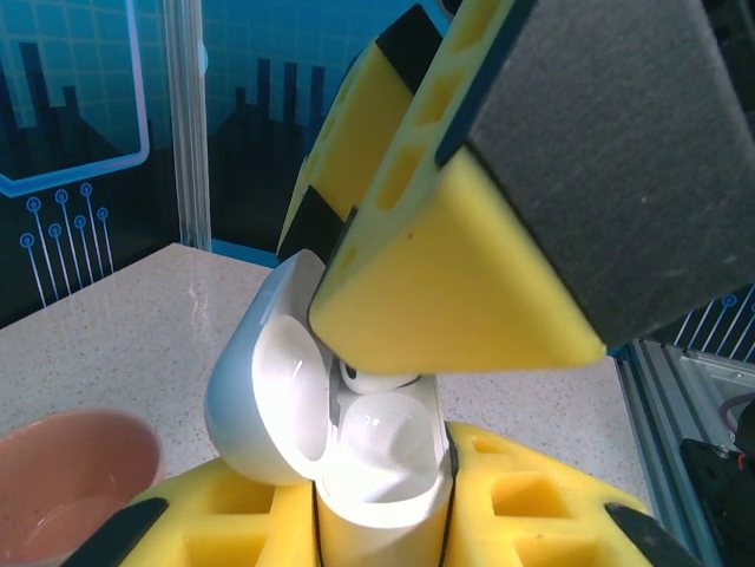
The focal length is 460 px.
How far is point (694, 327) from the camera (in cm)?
63.9
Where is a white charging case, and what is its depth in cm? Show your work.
Position in the image: (287, 424)
Opposite edges: (238, 325), (426, 518)
Size in the image = √((426 - 238)² + (518 - 325)²) = 269 px
Real size ≈ 4.1 cm
Distance from the camera = focal length · real size / size in the image = 460 · 4.1 / 269 = 7.0 cm
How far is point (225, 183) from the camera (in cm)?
77.4
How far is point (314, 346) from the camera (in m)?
0.082
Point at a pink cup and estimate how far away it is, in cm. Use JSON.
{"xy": [74, 466], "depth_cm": 33.5}
